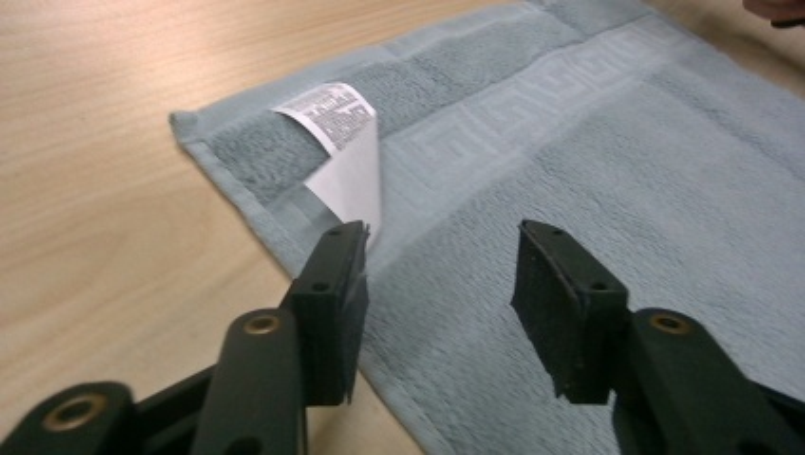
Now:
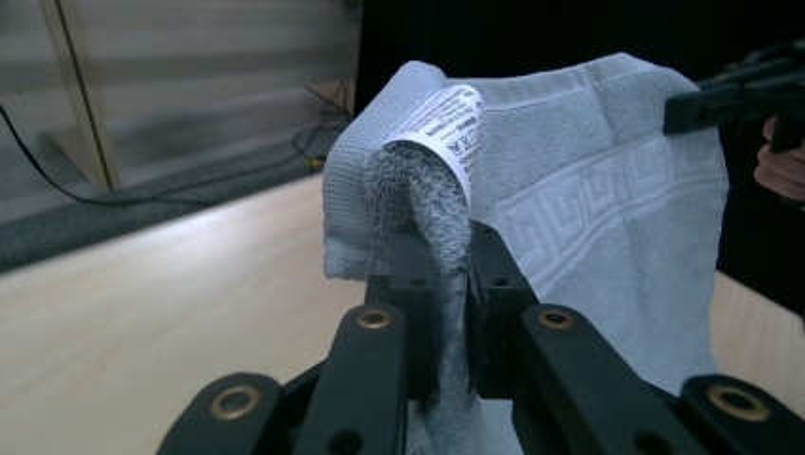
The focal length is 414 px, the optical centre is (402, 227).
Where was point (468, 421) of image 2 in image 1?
moved
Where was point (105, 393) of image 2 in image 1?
out of view
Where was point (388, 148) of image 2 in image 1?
moved
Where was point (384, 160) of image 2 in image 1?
moved
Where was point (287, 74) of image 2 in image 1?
out of view
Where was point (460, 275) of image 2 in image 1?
moved
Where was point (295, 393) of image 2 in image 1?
on the gripper
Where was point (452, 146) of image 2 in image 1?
moved
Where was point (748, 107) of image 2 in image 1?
moved
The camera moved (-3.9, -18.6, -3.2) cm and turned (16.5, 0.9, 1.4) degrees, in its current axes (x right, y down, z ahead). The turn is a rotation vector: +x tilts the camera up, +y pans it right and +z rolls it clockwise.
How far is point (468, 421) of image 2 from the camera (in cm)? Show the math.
In image 1: it moved, so can't triangulate
Depth ≈ 8.7 cm
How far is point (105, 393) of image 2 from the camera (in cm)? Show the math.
In image 1: out of view, so can't triangulate
Depth ≈ 26.1 cm
